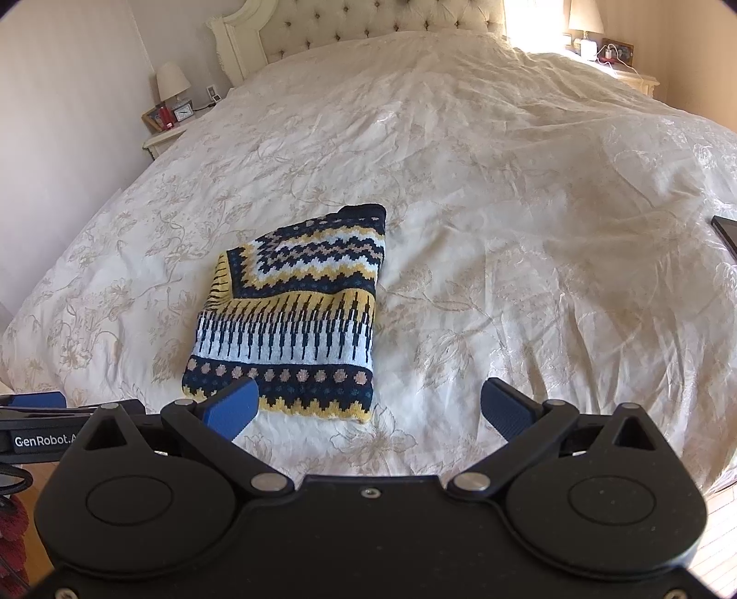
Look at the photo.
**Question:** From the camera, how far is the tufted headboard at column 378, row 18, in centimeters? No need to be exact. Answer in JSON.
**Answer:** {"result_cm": 135}

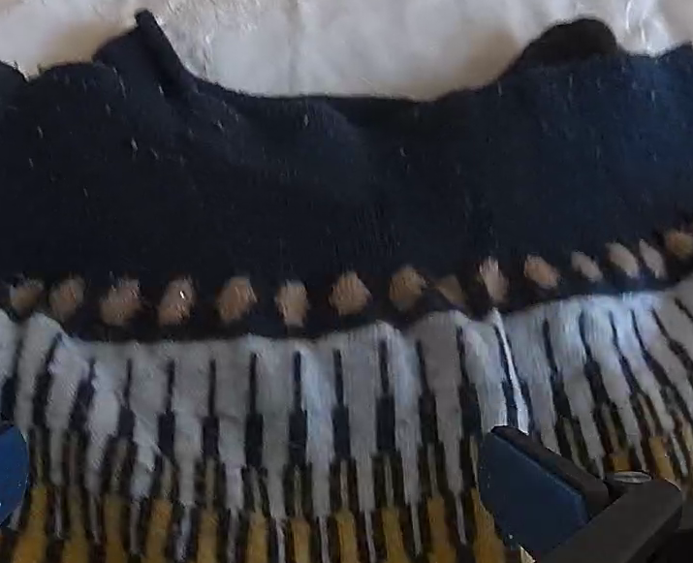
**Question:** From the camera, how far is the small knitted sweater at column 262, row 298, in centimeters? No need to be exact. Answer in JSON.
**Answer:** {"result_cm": 19}

